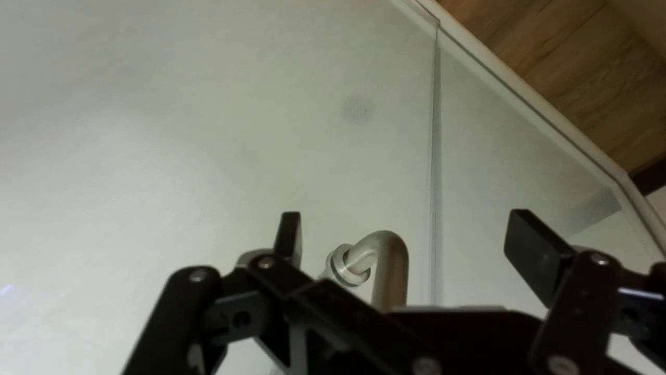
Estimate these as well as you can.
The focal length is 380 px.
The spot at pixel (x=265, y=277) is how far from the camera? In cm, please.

~10.8cm

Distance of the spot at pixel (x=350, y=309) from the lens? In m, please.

~0.088m

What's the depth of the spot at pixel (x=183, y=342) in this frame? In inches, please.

~3.3in

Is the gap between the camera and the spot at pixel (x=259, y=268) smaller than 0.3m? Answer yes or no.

Yes

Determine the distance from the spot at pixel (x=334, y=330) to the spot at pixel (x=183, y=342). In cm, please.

~3.3cm

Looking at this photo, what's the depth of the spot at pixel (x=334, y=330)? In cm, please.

~8.2cm

